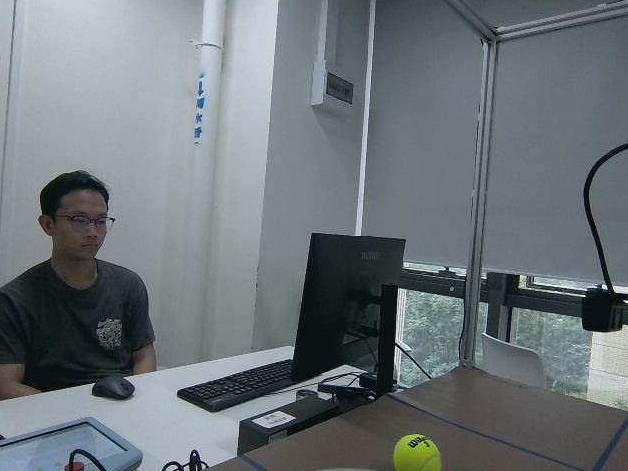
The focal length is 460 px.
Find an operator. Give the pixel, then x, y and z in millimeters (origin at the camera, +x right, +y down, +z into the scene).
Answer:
(70, 295), at (-757, 188, 1438)

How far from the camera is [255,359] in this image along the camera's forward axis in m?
1.53

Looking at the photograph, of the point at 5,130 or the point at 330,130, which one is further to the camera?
the point at 330,130

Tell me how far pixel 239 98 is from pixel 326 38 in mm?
608

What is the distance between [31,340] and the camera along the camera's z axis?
1.35 meters

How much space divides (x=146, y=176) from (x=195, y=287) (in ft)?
2.18

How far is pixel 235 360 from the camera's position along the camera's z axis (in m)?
1.52

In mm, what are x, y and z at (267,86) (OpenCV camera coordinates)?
(-240, -764, 2375)

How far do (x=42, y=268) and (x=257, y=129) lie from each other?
1.29m

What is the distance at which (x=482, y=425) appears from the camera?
0.89m

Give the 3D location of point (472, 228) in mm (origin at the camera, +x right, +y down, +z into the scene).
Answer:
(439, -21, 1284)

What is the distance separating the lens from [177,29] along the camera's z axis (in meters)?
2.61

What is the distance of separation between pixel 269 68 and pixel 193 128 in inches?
24.49

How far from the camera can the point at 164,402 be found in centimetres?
112.6

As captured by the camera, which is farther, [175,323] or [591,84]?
[175,323]

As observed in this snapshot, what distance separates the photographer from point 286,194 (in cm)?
246.6

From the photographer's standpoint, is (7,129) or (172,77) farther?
(172,77)

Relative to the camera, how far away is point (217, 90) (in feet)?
8.44
